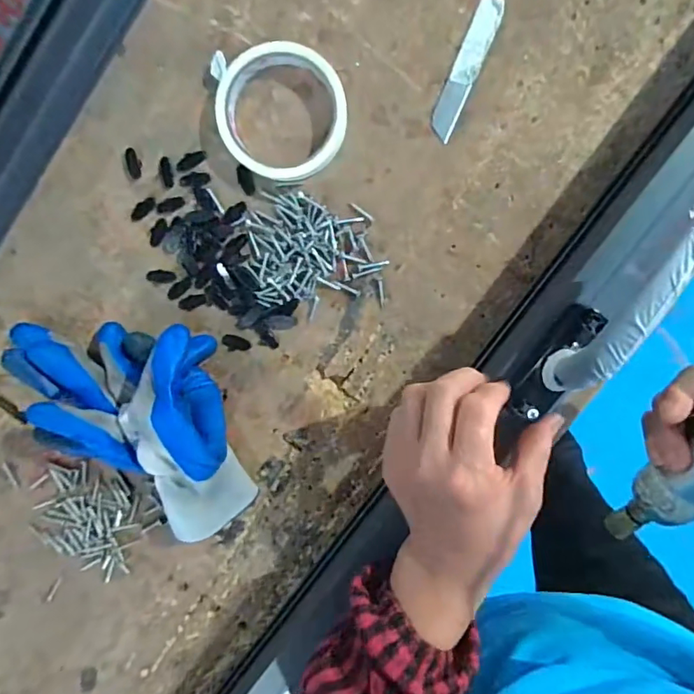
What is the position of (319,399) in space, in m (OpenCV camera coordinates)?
(-0.022, 0.044, 0.422)

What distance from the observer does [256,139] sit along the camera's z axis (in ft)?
1.26

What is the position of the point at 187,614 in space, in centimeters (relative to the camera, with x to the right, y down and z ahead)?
(-14.3, 24.0, 46.1)

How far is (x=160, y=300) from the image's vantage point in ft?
1.33

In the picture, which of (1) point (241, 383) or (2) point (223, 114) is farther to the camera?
(1) point (241, 383)

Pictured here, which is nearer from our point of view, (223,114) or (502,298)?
(223,114)

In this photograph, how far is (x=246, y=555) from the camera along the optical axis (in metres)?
0.45

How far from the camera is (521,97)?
37.0cm

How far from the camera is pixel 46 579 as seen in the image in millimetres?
450

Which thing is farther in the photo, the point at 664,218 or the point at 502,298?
the point at 502,298

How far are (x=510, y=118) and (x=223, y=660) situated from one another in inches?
20.87

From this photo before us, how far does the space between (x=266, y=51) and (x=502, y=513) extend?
0.35 m

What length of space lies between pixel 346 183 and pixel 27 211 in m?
0.25

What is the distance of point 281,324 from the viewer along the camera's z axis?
0.41 meters

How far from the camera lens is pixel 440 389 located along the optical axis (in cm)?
31.2

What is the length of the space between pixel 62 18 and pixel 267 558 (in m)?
0.45

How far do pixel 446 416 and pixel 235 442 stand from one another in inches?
7.73

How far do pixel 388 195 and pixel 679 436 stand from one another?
0.26 m

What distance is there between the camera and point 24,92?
361 millimetres

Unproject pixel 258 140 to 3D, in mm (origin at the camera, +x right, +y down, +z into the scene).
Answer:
(-68, -160, 384)

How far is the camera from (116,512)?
0.44 m
